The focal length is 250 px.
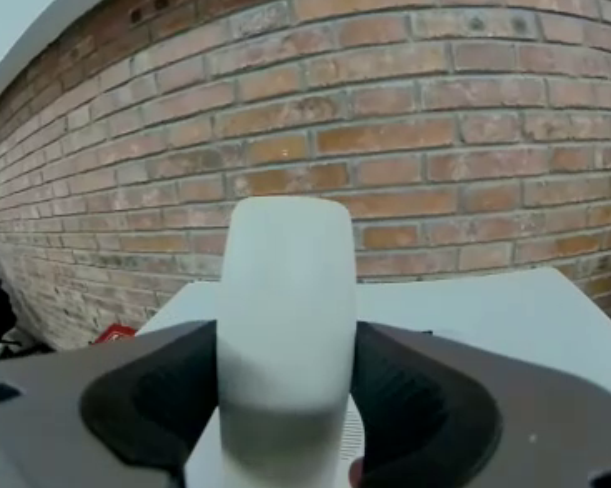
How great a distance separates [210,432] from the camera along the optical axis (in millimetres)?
271

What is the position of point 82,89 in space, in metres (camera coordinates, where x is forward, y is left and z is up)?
(0.428, 0.574, 0.375)

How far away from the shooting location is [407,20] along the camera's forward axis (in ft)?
0.944

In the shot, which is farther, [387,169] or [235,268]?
[387,169]

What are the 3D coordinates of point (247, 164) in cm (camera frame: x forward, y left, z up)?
(43.8, 10.8, 14.6)

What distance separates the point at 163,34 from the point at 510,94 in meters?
0.653

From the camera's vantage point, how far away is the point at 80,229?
61.8cm

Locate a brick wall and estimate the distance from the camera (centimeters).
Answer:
[428, 100], 33.8 centimeters

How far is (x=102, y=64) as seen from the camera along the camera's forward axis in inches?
15.47

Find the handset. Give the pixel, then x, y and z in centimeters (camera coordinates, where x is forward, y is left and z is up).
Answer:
(285, 318), at (8.4, 0.7, -2.5)

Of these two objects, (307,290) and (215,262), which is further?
(215,262)

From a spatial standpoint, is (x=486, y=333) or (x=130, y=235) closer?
(x=486, y=333)

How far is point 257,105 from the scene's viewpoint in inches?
15.37

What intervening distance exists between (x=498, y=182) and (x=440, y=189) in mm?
109

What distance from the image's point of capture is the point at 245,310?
0.085m

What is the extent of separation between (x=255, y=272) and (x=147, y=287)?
702 mm

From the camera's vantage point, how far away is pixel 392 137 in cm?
37.4

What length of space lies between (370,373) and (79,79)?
828mm

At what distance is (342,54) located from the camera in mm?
331
